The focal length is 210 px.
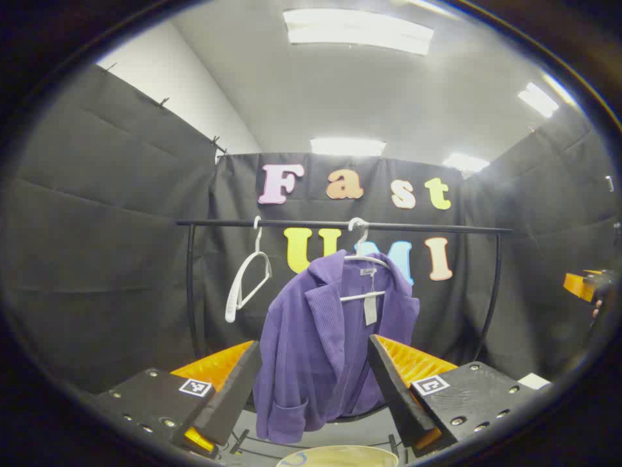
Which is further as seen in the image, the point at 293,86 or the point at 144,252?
the point at 293,86

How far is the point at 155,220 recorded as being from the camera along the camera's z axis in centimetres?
88.2

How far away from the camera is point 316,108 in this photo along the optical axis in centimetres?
274.5

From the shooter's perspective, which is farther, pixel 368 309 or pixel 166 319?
pixel 166 319

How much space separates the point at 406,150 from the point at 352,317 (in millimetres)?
4388

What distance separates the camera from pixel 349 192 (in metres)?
1.461

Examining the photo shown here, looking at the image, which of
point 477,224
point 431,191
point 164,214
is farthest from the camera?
point 431,191

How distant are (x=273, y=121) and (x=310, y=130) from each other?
2.318ft

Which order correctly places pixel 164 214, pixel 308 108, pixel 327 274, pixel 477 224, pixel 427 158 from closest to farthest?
pixel 327 274
pixel 164 214
pixel 477 224
pixel 308 108
pixel 427 158

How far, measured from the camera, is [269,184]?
1457mm

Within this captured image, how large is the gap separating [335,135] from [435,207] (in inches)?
113.46

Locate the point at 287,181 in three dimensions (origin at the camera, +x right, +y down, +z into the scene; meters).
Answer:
(-0.172, -0.428, 1.463)

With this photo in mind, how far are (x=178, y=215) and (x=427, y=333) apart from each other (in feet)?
5.959

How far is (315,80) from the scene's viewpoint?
2065mm

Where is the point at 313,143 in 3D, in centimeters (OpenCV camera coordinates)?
(5.3, -210.5, 391.1)

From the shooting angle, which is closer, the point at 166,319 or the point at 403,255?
the point at 166,319

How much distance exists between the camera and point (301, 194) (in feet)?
4.751

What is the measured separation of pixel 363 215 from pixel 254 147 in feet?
10.860

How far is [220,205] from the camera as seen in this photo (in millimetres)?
1344

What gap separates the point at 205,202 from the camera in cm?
133.4

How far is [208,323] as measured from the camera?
1.078m

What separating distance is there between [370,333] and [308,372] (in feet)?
0.725

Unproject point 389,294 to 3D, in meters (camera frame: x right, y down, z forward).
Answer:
(0.202, 0.179, 0.486)
